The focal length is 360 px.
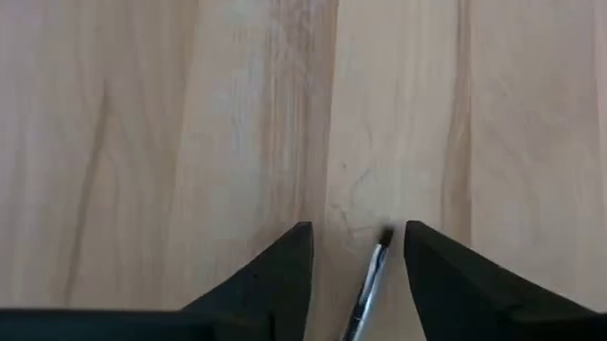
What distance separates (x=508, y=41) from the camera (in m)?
0.112

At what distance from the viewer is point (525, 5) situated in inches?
4.48

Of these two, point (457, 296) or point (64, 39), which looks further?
point (64, 39)

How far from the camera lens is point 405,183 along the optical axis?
0.105 metres

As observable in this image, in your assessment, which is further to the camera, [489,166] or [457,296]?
[489,166]

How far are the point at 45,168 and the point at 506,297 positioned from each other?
0.377 ft

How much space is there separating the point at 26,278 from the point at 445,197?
0.382ft

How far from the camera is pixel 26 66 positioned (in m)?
0.105

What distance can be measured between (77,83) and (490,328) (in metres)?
0.117

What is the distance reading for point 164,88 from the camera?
4.15 inches

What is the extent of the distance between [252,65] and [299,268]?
0.061 m

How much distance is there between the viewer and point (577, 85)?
0.366ft

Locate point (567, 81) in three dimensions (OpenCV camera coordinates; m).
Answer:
(0.084, -0.029, 0.112)

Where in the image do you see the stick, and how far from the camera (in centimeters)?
(366, 295), 10.2 centimeters

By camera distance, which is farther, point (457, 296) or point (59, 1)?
point (59, 1)

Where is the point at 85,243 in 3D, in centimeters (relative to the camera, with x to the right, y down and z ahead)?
(-5.8, 1.9, 10.0)

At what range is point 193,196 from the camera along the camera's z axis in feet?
0.337

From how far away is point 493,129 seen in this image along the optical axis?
0.109 metres
